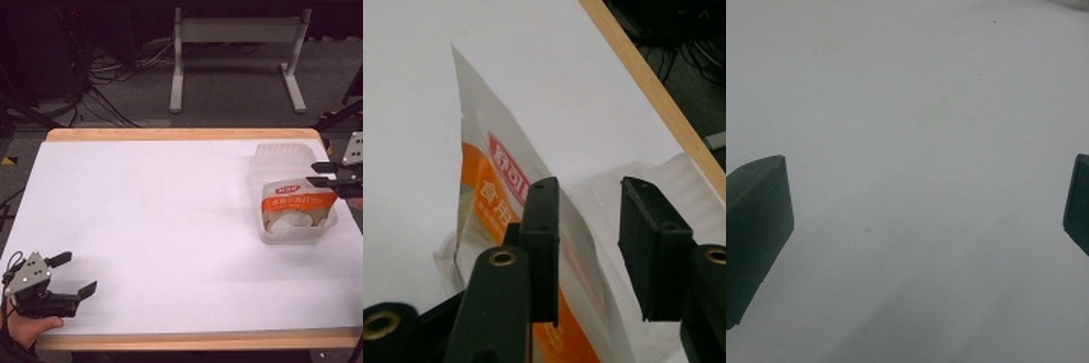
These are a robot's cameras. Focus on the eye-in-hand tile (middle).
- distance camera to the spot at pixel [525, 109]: 15 in.
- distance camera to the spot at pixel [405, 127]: 13 in.
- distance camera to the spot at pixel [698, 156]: 18 in.
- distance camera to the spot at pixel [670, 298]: 3 in.
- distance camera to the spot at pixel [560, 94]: 16 in.
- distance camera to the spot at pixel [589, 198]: 14 in.
